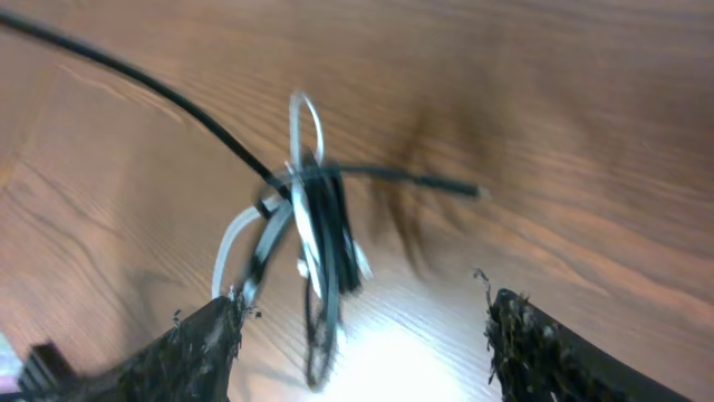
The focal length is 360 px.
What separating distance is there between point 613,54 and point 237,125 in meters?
0.386

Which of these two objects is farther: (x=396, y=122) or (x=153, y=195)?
(x=153, y=195)

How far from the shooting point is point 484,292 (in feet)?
0.943

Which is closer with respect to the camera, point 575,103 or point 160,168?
point 575,103

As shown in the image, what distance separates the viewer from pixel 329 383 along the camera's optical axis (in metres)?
0.332

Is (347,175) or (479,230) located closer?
(479,230)

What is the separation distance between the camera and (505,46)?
317 mm

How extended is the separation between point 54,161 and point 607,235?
82.5cm

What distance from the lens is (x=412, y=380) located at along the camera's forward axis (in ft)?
0.983

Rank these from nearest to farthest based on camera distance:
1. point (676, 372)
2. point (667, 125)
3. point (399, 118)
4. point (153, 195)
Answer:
point (676, 372)
point (667, 125)
point (399, 118)
point (153, 195)

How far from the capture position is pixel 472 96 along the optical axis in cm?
32.2

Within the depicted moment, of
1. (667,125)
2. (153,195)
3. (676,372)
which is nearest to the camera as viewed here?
(676,372)

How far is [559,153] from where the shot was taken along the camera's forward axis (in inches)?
11.08

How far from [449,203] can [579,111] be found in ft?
0.405

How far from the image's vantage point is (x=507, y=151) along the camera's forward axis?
300 millimetres

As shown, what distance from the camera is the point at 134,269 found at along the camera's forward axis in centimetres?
48.8

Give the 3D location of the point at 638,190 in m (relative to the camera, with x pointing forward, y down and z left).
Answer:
(0.254, -0.006, -0.202)

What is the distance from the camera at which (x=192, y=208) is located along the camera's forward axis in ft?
1.502

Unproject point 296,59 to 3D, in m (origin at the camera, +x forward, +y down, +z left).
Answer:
(0.425, -0.164, 0.067)

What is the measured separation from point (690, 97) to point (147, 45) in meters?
0.678

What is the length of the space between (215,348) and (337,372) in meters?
0.279

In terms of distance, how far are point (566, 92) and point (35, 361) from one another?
745 mm

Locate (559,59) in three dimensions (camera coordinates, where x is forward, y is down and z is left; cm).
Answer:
(29.5, -11.4, -16.9)
